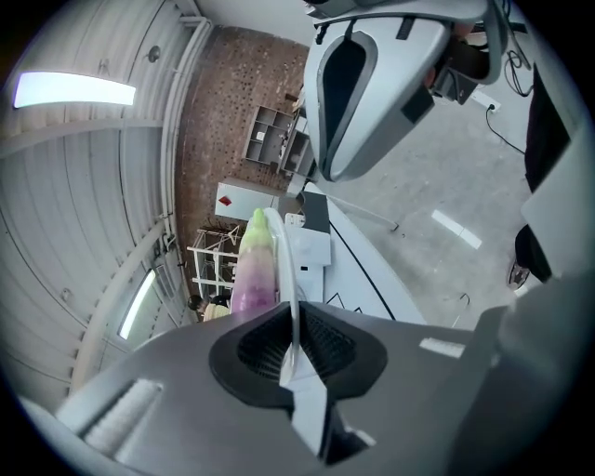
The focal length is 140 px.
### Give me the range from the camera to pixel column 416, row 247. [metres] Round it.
Approximately 0.78 metres

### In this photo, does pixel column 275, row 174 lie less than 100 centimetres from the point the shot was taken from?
No

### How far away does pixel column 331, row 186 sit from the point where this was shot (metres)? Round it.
Approximately 1.92 metres

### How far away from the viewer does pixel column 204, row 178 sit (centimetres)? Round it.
Approximately 209 centimetres

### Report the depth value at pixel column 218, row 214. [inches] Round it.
Approximately 78 inches

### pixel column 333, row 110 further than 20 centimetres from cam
No

